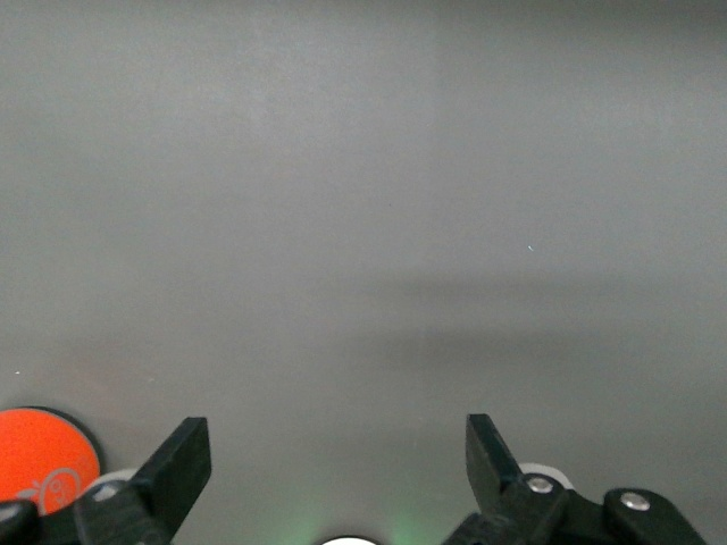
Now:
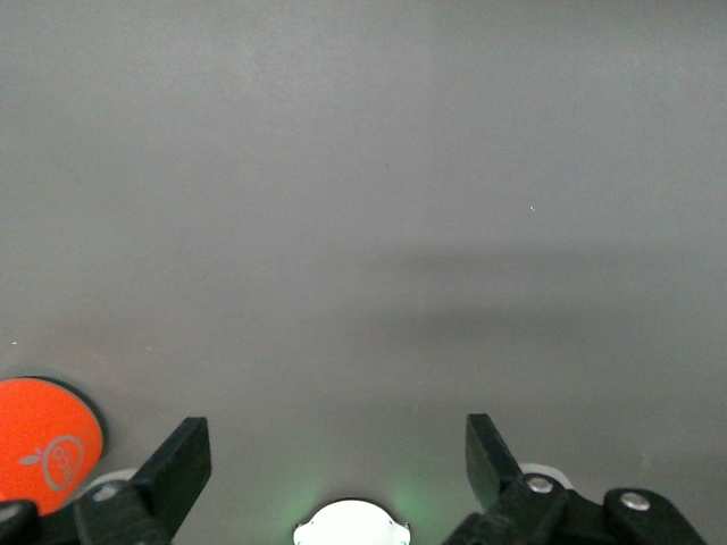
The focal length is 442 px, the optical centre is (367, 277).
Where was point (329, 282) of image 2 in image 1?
[332, 317]
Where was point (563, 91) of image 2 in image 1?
[560, 137]
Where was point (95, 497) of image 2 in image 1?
on the gripper
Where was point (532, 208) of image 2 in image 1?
[530, 248]
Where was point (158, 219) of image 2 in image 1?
[166, 253]
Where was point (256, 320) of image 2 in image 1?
[258, 353]
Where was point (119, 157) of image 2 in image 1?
[131, 193]
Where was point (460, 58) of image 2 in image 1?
[461, 106]
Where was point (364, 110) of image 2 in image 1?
[368, 153]
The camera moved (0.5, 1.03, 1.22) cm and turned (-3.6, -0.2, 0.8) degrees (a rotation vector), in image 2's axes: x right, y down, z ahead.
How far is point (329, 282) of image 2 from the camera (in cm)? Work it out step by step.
Match in image 1: (332, 317)
Lens distortion: small
With the camera's turn undone = (332, 317) rotated by (3.6, 0.2, -0.8) degrees = (334, 290)
Disparity in y = 290 − 282 = 8 px, too small to triangulate
Depth ≈ 58.2 cm
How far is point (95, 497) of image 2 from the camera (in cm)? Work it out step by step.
Match in image 1: it moves with the camera, so can't triangulate
Depth ≈ 10.2 cm
